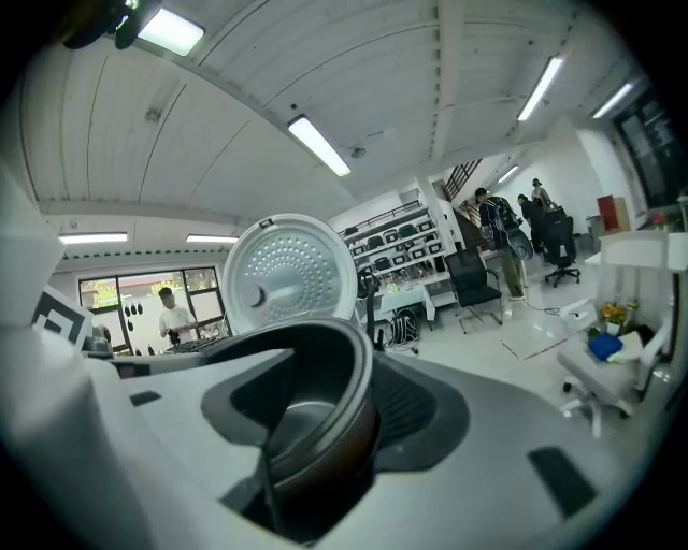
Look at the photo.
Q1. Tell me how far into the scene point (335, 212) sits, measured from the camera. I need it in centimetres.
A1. 367.0

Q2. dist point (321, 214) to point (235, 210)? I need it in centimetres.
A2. 192.5

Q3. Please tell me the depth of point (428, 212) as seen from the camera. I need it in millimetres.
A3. 2769

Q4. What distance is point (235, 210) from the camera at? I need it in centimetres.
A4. 258.1

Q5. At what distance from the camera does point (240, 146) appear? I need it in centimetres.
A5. 139.7

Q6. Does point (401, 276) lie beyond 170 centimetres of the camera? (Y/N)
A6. Y

